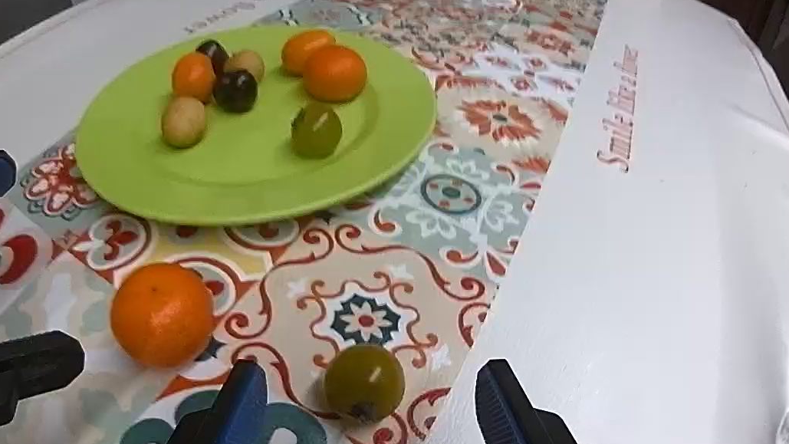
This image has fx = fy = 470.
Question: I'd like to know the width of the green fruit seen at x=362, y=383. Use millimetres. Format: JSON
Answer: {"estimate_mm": 27}

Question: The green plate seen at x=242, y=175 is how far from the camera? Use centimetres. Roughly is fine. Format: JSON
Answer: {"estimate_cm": 24}

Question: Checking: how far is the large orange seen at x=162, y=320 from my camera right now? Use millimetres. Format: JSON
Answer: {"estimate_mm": 149}

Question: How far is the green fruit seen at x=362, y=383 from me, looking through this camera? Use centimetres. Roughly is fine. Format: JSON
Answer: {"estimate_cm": 15}

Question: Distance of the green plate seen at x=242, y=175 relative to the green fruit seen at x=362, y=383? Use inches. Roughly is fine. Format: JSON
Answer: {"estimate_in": 5}

